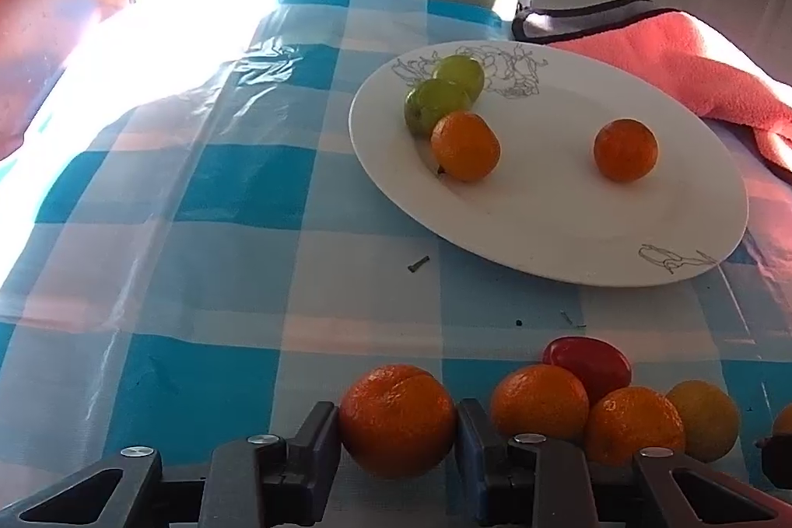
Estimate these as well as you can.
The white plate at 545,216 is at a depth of 249 mm.
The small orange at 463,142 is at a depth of 244 mm.
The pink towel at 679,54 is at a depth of 353 mm.
